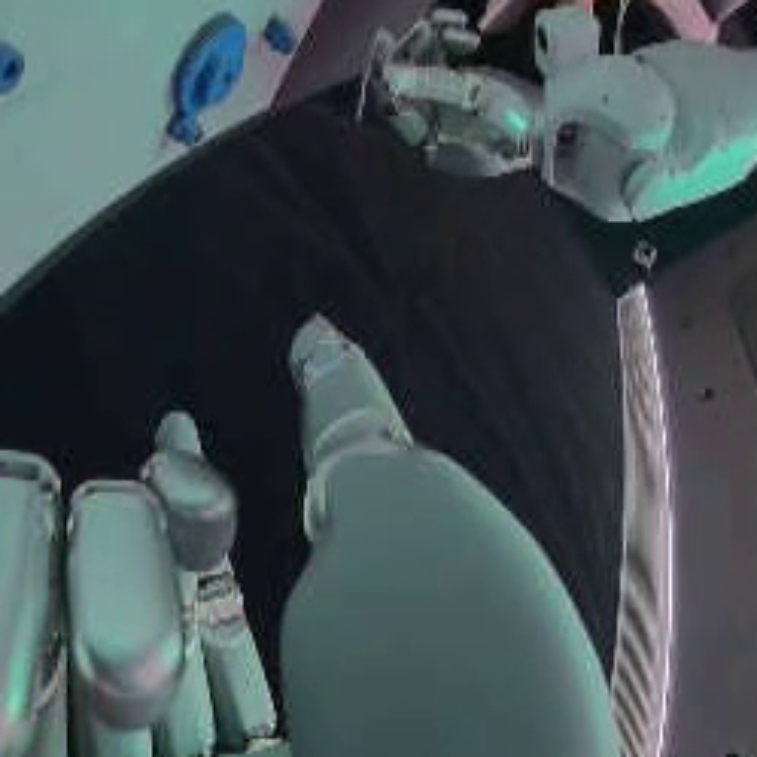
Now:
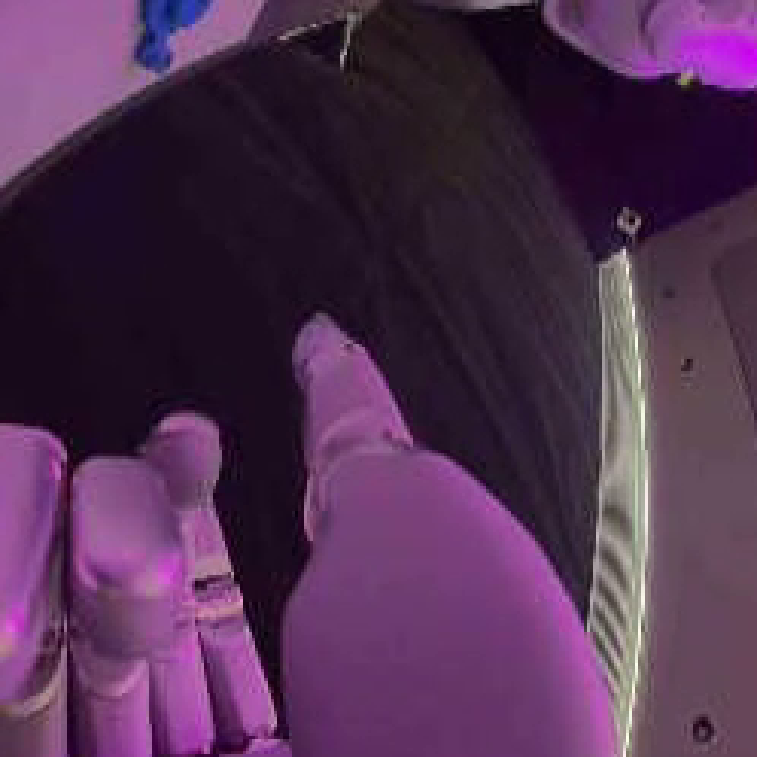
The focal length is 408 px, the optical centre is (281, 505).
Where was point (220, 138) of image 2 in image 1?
[244, 196]
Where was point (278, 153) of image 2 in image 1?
[300, 209]
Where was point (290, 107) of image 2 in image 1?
[310, 164]
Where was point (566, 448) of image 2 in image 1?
[588, 488]
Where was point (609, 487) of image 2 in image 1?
[633, 528]
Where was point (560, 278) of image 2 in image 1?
[578, 318]
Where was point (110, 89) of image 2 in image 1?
[146, 163]
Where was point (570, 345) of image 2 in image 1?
[589, 384]
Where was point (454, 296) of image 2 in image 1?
[473, 342]
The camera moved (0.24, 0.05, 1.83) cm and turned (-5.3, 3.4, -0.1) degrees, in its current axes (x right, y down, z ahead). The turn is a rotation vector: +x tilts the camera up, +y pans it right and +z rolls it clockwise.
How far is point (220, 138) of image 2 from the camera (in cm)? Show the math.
Same point in image 1: (244, 196)
Lens distortion: too large to triangulate
Estimated depth ≈ 63.6 cm
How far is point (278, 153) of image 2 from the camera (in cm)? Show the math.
Same point in image 1: (300, 209)
Lens distortion: too large to triangulate
Estimated depth ≈ 71.1 cm
